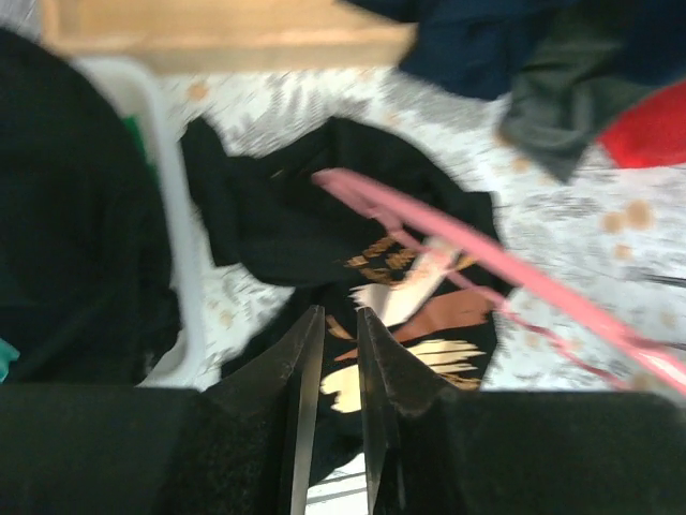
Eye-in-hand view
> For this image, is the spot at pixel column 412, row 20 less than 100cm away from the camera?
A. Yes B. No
A.
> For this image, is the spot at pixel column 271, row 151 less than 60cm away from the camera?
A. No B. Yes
B.
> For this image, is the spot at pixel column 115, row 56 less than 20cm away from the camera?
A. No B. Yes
A.
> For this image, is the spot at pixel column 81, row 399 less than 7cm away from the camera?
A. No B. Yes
B.
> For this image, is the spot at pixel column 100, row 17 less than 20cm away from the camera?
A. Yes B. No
B.
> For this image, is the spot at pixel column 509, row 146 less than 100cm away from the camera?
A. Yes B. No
A.
